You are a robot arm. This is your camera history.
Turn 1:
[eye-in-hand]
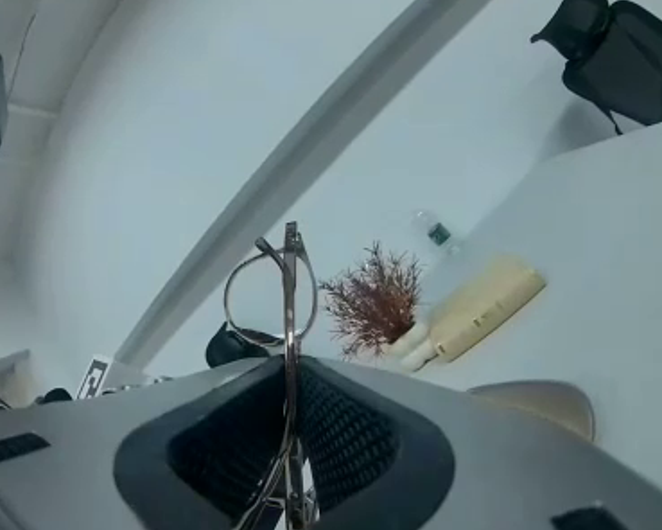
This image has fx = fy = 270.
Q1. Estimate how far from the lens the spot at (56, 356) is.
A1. The z-distance from the camera to the spot at (56, 356) is 166 cm.

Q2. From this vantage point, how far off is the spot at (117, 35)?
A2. The photo places the spot at (117, 35) at a depth of 93 cm.

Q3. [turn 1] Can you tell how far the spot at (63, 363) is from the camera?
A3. From where the picture was taken, the spot at (63, 363) is about 164 cm away.

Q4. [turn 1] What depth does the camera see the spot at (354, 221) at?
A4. In camera coordinates, the spot at (354, 221) has a depth of 105 cm.

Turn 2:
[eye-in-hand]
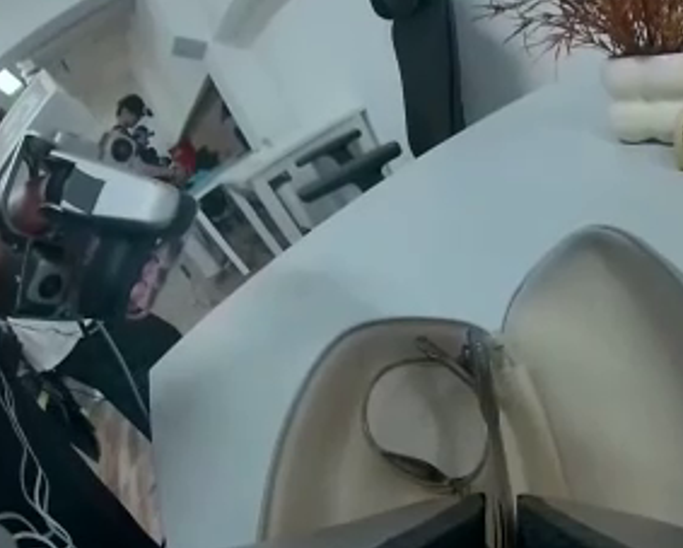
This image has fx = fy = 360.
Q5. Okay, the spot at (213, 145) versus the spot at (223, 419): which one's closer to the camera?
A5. From the camera's viewpoint, the closer of the spot at (213, 145) and the spot at (223, 419) is the spot at (223, 419).

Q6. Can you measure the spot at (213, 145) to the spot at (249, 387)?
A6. The Euclidean distance from the spot at (213, 145) to the spot at (249, 387) measures 380 cm.

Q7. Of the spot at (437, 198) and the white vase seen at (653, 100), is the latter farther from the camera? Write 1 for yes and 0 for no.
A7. 0

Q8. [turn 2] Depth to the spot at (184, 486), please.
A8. The spot at (184, 486) is at a depth of 23 cm.

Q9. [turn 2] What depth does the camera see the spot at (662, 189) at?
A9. Looking through the camera, the spot at (662, 189) is about 19 cm away.

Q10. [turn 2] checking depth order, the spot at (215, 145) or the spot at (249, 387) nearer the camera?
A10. Measured from the camera, the closer of the spot at (215, 145) and the spot at (249, 387) is the spot at (249, 387).

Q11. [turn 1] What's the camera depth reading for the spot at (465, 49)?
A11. The spot at (465, 49) lies at roughly 82 cm from the camera.

